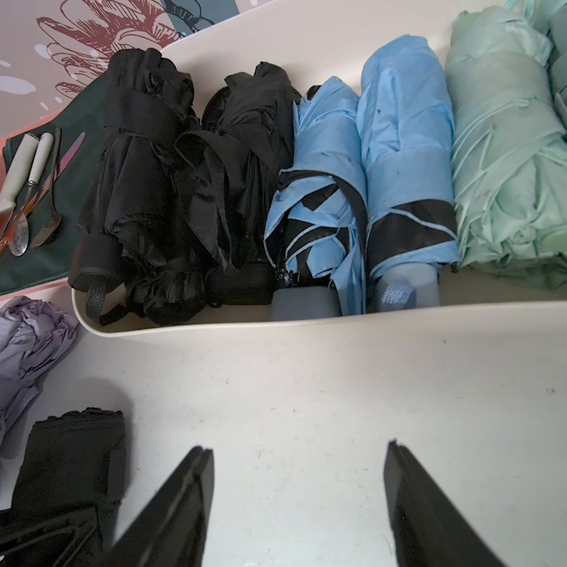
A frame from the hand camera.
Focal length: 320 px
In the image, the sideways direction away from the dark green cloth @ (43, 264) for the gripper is right.
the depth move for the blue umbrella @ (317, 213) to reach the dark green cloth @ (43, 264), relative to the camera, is farther
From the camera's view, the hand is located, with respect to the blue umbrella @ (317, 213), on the left.
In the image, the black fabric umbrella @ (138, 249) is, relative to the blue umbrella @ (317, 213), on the left.
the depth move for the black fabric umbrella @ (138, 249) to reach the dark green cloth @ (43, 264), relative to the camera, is farther
